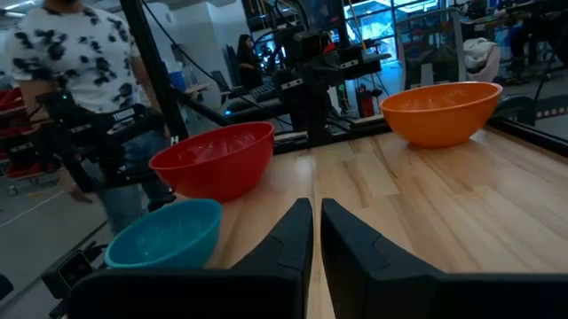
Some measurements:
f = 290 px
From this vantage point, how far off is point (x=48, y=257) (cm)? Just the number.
233.8

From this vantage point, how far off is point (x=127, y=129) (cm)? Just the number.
86.1

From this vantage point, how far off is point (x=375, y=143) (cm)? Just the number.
67.4

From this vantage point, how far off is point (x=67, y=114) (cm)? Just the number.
73.0

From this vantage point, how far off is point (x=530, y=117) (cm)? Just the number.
60.0

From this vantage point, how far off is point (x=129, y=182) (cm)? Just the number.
82.3

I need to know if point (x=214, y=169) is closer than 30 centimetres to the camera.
No.

